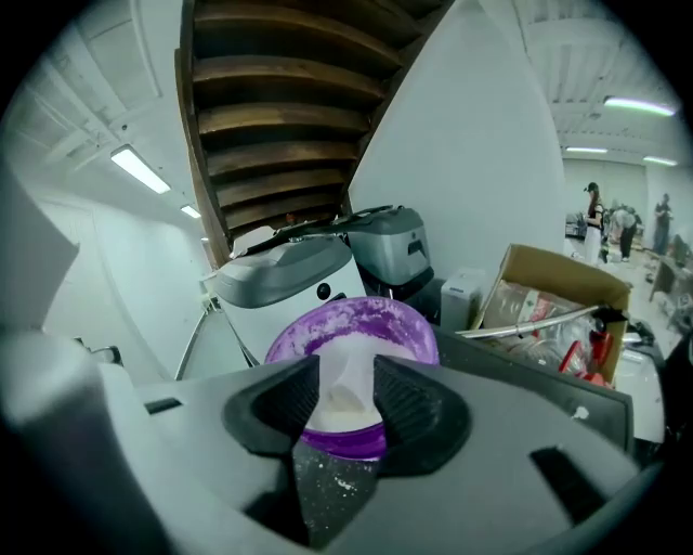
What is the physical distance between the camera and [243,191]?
1.04m

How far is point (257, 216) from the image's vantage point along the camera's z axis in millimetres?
1319

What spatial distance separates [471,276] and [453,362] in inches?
30.18

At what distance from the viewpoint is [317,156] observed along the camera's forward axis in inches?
42.90

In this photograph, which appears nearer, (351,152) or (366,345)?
(366,345)

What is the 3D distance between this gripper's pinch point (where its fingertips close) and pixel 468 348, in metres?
0.30

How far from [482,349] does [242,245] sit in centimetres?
80.3

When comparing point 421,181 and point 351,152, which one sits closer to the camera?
point 421,181

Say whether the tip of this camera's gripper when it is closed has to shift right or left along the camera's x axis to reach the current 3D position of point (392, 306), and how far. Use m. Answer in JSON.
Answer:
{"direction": "right", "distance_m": 0.064}

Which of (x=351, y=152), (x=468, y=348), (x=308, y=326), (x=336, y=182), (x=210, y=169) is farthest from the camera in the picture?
(x=336, y=182)

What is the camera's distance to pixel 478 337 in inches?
14.58

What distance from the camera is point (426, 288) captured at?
1057mm

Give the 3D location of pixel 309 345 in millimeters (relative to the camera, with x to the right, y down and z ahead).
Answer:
(-50, 97, 210)

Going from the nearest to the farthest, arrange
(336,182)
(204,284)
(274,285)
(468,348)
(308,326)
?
(308,326)
(468,348)
(274,285)
(336,182)
(204,284)

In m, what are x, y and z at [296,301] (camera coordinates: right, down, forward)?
(-0.140, 0.078, 0.445)

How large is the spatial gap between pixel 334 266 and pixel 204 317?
3.91 m

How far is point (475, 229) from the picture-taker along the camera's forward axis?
837 mm

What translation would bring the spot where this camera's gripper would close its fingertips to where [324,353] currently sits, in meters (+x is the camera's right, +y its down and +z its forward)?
(-0.024, 0.059, 0.109)

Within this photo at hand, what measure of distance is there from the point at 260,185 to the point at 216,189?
33.4 centimetres

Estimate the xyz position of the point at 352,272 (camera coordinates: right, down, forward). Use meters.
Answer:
(0.024, -0.006, 0.617)

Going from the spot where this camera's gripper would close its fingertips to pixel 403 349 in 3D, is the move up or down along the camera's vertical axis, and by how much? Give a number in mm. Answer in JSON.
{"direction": "down", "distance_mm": 45}

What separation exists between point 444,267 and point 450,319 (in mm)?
474

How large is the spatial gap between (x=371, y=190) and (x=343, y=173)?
370 millimetres

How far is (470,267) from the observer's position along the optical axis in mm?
949

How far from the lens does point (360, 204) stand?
1566mm

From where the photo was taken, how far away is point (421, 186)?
100.7cm

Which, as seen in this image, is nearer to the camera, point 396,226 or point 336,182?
point 396,226
